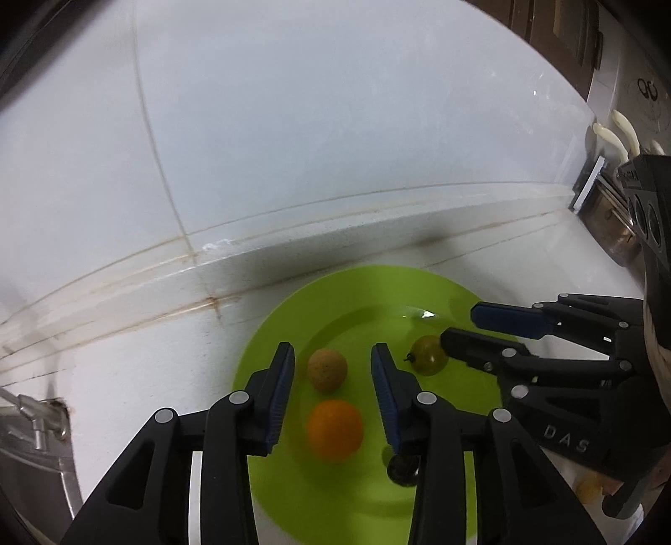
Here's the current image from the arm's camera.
**camera to the spot at pixel (539,195) distance pls
Answer in millimetres. Roughly is fine.**
Roughly 296 mm from the viewpoint.

**Which one is less deep in the scene, the spot at pixel (188,162) or the spot at pixel (494,390)?**
The spot at pixel (188,162) is the nearer one.

**Looking at this photo, what's the depth of the spot at pixel (342,89), in millimetres? Roughly is fine.**
The depth is 125 mm.

**How far into the scene is the spot at pixel (236,426), counting from the camera, in millimetres? Roughly is fine.**
66 mm from the camera.

**Estimate the camera's range to the spot at pixel (239,308). Answer in millimetres. Roughly is fine.**
201 mm or so.

**How much distance separates the camera from the spot at pixel (222,235), in millimetres? Roughly is fine.**
Roughly 176 mm.

**Not the pixel distance, the real one: how far is the spot at pixel (222,235) from the spot at pixel (539,195), in millimetres? Roughly is fine.**
That's roughly 442 mm.

